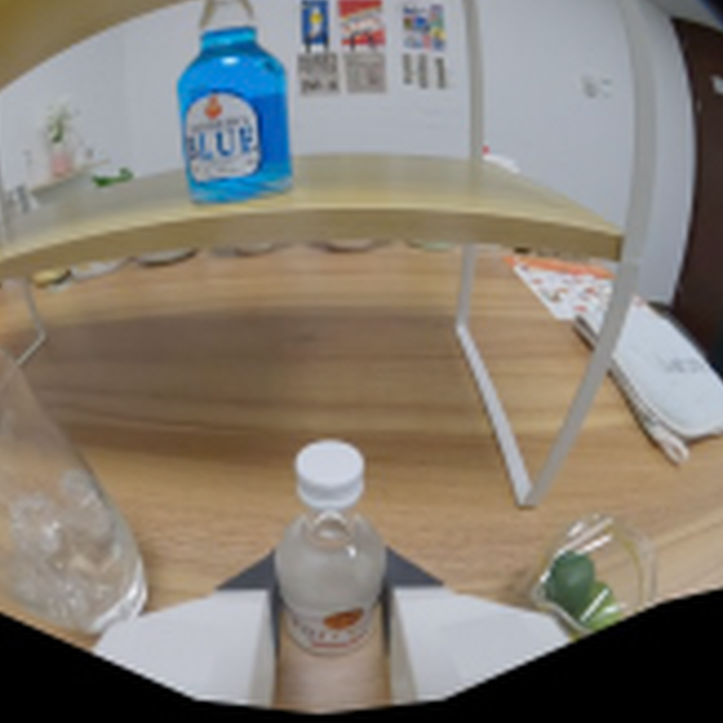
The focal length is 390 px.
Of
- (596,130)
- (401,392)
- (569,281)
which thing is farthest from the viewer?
(596,130)

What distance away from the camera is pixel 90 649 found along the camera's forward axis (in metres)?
0.112

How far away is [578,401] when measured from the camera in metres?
0.151

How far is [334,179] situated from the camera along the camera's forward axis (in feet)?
0.507

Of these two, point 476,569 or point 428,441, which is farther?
point 428,441

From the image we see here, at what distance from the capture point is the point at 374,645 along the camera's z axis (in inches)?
5.50

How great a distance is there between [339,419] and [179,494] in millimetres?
117

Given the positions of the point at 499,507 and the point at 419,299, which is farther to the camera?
the point at 419,299

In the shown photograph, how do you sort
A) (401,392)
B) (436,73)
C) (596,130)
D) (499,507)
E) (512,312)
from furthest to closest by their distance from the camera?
1. (596,130)
2. (436,73)
3. (512,312)
4. (401,392)
5. (499,507)

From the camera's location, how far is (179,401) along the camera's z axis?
10.70 inches

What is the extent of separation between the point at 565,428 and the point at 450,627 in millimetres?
118

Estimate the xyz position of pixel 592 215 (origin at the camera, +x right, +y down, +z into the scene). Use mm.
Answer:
(96, -59, 129)

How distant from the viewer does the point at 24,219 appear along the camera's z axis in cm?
21.0

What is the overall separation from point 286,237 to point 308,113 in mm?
1857

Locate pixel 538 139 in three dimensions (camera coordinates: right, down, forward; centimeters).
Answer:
(96.3, -115.1, 162.2)

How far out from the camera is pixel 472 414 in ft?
0.878

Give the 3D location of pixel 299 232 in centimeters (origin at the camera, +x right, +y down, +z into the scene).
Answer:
(-1.8, -3.9, 11.1)

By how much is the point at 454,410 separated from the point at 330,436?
0.300ft

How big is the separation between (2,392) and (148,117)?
2.115 meters

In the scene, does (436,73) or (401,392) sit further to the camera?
(436,73)

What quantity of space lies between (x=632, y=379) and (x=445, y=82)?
182.3 cm

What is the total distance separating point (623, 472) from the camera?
21.7 cm

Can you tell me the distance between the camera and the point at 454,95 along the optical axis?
1512 millimetres
